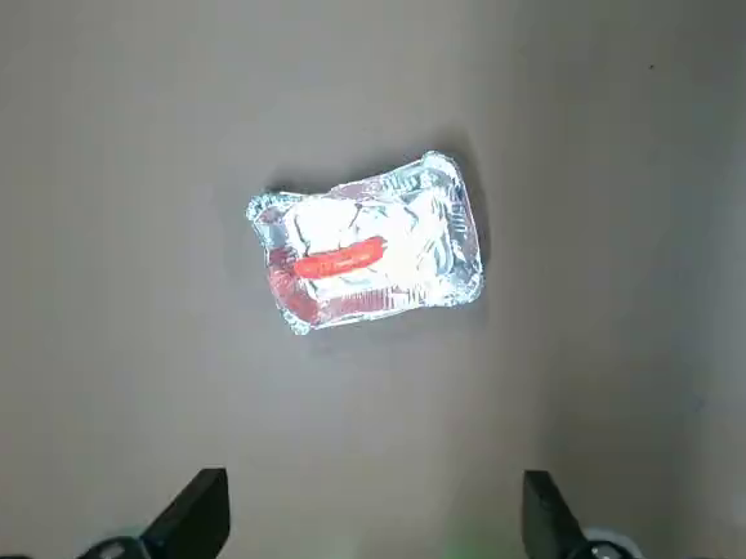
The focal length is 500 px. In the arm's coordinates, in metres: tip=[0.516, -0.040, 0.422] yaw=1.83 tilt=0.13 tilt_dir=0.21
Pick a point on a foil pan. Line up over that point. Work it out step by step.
Foil pan: at (384, 245)
Spot straight below the gripper: (406, 266)
Gap right in the picture ~ -0.024 m
Gap up in the picture ~ 0.024 m
Picture right, in the arm's axes = (cos(yaw), sin(yaw)) = (cos(1.83), sin(1.83)) = (-0.256, 0.967)
Picture up, in the arm's axes = (-sin(yaw), cos(yaw)) = (-0.967, -0.256)
Move = gap right * picture right + gap up * picture up = -0.024 * (-0.256, 0.967) + 0.024 * (-0.967, -0.256) = (-0.017, -0.029) m
Goal = tip + move = (0.516, -0.040) + (-0.017, -0.029) = (0.499, -0.069) m
Distance to move = sqrt((-0.017)**2 + (-0.029)**2) = 0.034 m
Already lined up (within 0.02 m)? 0.034 >= 0.02, so no
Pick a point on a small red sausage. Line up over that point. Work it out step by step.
Small red sausage: at (324, 264)
Spot straight below the gripper: (406, 266)
Gap right in the picture ~ -0.091 m
Gap up in the picture ~ 0.003 m
Picture right, in the arm's axes = (cos(yaw), sin(yaw)) = (cos(1.83), sin(1.83)) = (-0.256, 0.967)
Picture up, in the arm's axes = (-sin(yaw), cos(yaw)) = (-0.967, -0.256)
Move = gap right * picture right + gap up * picture up = -0.091 * (-0.256, 0.967) + 0.003 * (-0.967, -0.256) = (0.020, -0.089) m
Goal = tip + move = (0.516, -0.040) + (0.020, -0.089) = (0.536, -0.129) m
Distance to move = sqrt(0.020**2 + (-0.089)**2) = 0.091 m
Already lined up (within 0.02 m)? 0.091 >= 0.02, so no
